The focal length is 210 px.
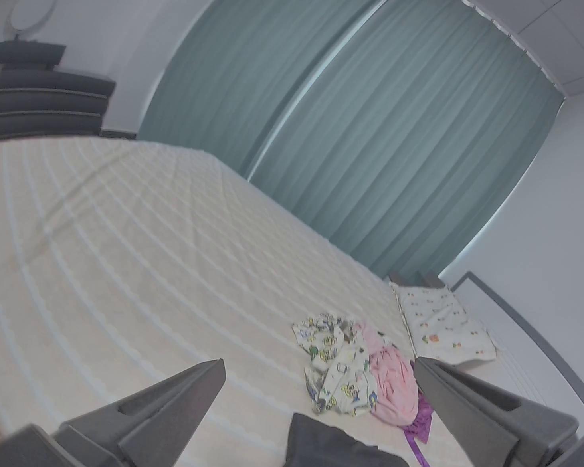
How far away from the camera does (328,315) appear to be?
0.617m

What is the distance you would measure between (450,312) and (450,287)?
0.436m

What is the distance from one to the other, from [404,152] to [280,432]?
170.3 cm

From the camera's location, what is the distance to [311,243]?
3.666 ft

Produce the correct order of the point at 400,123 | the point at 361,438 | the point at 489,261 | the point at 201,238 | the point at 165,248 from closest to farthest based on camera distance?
1. the point at 361,438
2. the point at 165,248
3. the point at 201,238
4. the point at 489,261
5. the point at 400,123

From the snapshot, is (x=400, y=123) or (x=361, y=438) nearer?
(x=361, y=438)

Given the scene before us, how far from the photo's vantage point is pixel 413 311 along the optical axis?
0.954 meters

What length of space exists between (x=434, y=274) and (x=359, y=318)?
46.70 inches

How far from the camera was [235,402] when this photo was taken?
0.898 feet

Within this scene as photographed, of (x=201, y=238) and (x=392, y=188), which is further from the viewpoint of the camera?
(x=392, y=188)

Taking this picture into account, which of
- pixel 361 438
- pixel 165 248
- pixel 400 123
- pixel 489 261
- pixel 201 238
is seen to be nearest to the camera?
pixel 361 438

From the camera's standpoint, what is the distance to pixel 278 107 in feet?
5.102

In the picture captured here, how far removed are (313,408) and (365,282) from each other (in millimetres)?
855

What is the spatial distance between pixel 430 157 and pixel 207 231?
1.571 metres

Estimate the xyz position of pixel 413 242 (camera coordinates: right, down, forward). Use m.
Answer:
(0.976, 0.056, 1.505)

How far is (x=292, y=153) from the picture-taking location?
162.1 centimetres

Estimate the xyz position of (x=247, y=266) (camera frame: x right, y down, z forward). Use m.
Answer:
(-0.137, 0.098, 0.630)

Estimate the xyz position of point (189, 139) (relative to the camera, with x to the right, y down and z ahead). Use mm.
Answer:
(-973, -905, 1830)

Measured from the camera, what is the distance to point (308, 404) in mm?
327

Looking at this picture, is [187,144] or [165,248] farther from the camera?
[187,144]

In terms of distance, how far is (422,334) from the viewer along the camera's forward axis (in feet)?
2.516

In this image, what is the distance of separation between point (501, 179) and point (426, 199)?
0.711 m

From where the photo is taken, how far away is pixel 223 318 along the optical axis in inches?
16.42
